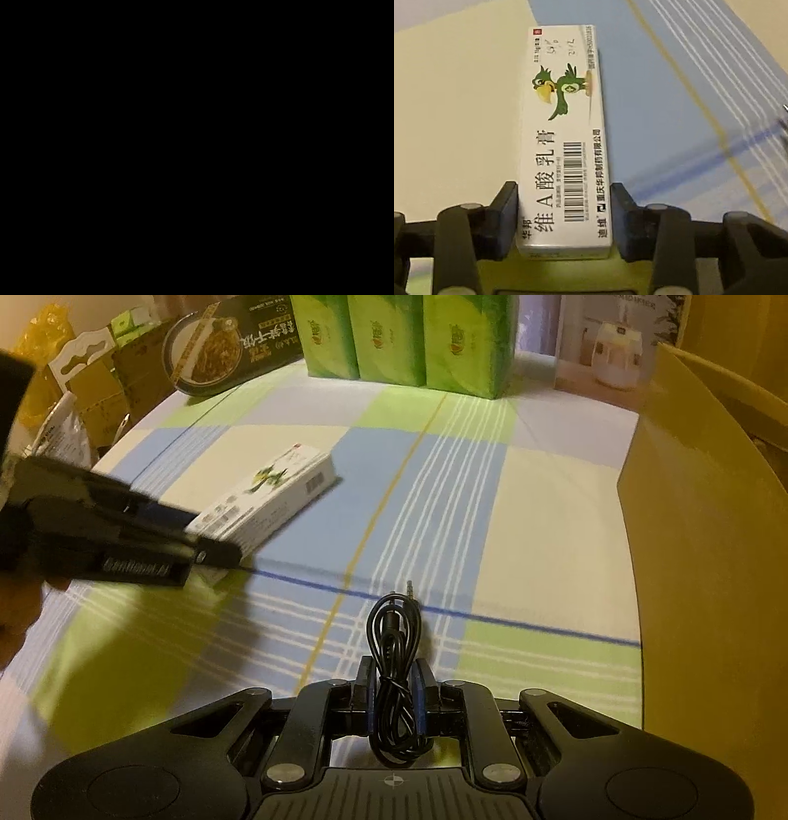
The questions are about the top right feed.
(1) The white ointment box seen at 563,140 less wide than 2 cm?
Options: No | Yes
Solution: No
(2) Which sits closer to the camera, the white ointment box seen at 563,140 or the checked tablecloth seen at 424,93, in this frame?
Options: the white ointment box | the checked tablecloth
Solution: the white ointment box
